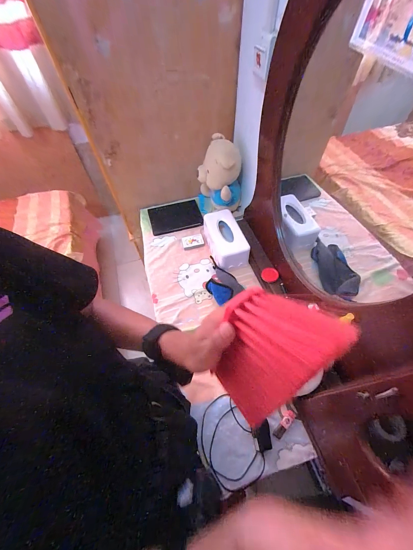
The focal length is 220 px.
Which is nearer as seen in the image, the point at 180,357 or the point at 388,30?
the point at 180,357

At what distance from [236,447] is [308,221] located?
2.792ft

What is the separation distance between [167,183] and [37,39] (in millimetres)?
938

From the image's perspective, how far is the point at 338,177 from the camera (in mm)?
1598

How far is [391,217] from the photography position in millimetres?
1418

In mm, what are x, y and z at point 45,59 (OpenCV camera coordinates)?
(-798, -1061, 1229)

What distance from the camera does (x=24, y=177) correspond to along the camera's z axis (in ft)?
4.791

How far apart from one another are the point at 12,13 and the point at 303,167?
1.526m

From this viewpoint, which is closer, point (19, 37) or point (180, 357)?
point (180, 357)

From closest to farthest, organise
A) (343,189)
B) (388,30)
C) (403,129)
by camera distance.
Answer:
(388,30)
(343,189)
(403,129)

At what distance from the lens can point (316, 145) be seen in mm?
1232

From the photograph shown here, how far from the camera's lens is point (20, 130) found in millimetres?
1370

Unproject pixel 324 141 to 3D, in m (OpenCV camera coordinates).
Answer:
(0.622, -0.686, 1.208)

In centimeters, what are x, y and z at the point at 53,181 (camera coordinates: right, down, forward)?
(-100.4, -59.9, 155.8)

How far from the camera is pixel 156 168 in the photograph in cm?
100.7

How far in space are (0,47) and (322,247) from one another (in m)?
1.750

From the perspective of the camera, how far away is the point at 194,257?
94.5cm

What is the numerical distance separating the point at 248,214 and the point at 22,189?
142.6 centimetres

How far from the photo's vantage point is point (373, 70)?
1.567m

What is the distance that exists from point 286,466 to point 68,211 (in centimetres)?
163.5

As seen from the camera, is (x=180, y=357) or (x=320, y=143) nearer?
(x=180, y=357)

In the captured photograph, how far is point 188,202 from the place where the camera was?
1104 millimetres

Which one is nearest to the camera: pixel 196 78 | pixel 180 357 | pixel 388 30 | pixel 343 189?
pixel 180 357
